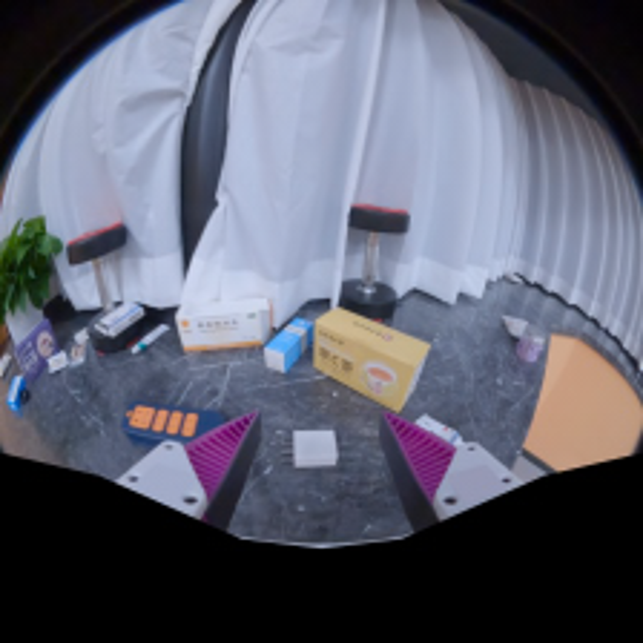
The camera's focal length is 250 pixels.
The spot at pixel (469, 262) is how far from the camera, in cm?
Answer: 72.4 cm
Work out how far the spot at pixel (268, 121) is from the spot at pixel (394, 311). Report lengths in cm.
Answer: 54.3 cm
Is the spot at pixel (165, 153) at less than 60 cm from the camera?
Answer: Yes
